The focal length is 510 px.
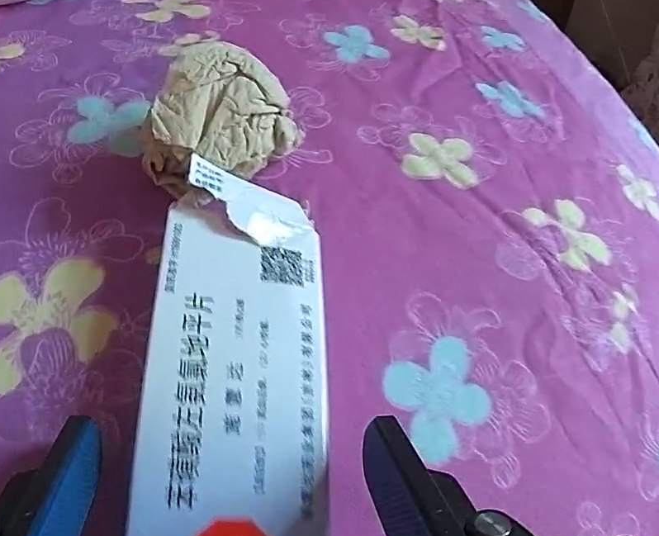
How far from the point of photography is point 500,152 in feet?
0.780

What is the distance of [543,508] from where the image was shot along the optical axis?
0.458 ft

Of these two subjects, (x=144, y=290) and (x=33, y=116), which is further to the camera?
(x=33, y=116)

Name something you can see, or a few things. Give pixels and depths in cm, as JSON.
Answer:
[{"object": "crumpled beige paper wad", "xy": [222, 113], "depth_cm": 14.8}, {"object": "white medicine carton", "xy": [230, 431], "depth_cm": 11.1}, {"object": "desk", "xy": [519, 241], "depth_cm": 20.4}]

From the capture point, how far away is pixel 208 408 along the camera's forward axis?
112 millimetres

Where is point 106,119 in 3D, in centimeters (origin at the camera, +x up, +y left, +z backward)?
(6.2, 8.7, -18.4)

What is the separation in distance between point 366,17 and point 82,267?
236mm

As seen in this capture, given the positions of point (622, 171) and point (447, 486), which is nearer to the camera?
point (447, 486)

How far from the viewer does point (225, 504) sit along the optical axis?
0.331ft

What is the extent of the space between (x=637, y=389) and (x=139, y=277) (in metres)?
0.195

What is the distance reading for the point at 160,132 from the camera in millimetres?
139

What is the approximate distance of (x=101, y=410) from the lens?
0.122 metres

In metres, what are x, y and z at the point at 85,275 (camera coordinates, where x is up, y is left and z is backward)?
(-0.002, 0.075, -0.143)

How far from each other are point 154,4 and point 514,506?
29.1cm

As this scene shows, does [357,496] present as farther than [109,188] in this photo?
No

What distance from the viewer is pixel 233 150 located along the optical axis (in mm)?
152

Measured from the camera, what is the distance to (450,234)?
0.194 meters
